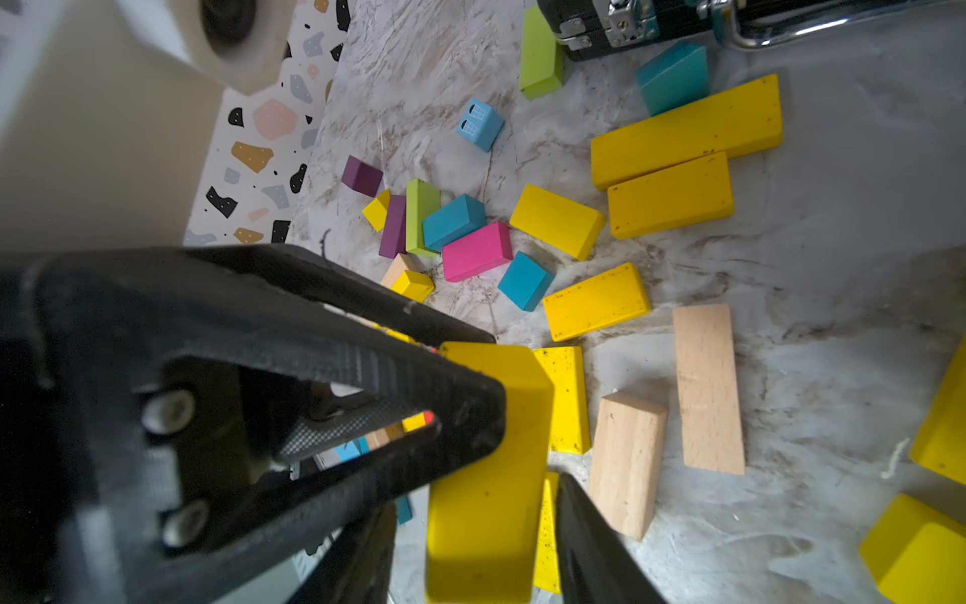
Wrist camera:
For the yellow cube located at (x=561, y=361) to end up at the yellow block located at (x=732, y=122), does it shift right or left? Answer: right
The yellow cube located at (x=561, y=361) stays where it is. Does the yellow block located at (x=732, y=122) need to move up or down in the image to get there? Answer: down
